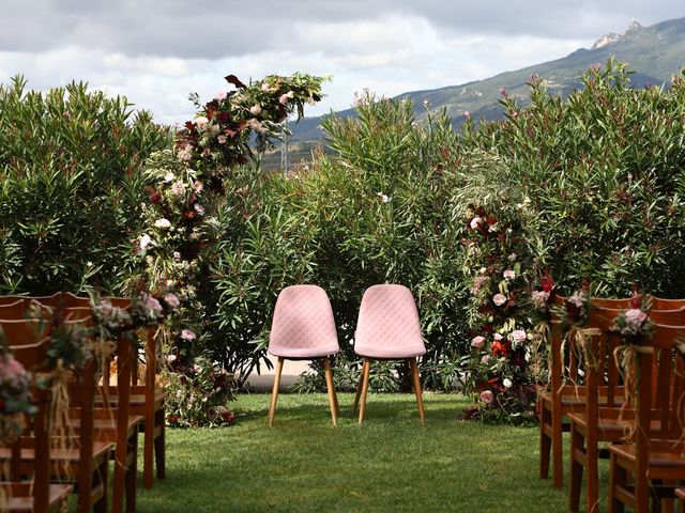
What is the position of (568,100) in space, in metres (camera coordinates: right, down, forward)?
(1.85, -1.28, 9.08)

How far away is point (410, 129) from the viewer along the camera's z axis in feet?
30.5

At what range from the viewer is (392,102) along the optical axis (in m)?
9.40

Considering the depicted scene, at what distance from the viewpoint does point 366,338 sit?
7934 millimetres

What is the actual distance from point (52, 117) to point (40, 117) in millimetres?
111

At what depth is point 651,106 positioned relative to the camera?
29.1 feet

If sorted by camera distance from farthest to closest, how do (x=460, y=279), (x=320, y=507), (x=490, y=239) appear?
(x=460, y=279), (x=490, y=239), (x=320, y=507)

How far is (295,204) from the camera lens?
30.9 ft

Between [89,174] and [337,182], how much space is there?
6.68 feet

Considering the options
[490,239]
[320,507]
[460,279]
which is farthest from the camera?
[460,279]

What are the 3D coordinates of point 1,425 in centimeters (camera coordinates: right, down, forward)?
(-86, 43, 279)

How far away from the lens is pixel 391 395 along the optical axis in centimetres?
911

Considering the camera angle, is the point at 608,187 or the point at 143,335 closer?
the point at 143,335

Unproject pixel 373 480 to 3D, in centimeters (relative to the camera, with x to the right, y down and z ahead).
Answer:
(16, 117, 580)

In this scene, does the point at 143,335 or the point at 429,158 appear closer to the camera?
the point at 143,335

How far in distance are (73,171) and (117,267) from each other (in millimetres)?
873

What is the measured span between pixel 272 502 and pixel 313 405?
3.29 metres

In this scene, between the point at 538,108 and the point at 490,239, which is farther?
the point at 538,108

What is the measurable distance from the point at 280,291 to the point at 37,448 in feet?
17.5

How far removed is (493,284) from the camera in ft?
24.5

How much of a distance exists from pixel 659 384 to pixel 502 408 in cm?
360

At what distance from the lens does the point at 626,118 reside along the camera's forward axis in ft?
28.5

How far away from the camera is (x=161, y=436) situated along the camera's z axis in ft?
19.0
